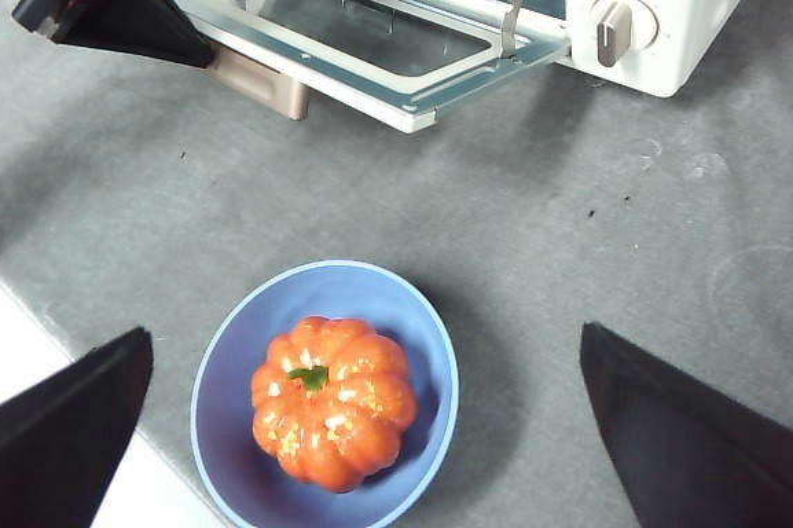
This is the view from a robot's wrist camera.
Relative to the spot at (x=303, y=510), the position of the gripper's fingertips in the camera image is higher.
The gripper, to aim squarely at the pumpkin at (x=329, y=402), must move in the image down.
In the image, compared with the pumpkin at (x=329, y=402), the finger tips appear higher.
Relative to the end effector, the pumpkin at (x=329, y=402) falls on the left.
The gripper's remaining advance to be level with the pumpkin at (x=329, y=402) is 13.2 centimeters.
